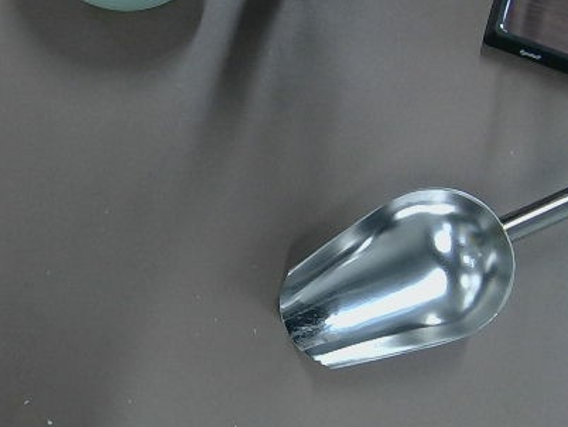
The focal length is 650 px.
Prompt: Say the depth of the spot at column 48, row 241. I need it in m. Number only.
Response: 0.419

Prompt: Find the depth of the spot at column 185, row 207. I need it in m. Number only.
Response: 0.440

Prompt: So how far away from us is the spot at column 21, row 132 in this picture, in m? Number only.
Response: 0.430

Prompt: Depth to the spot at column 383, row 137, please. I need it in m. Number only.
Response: 0.474

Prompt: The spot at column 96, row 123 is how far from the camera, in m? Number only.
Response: 0.440

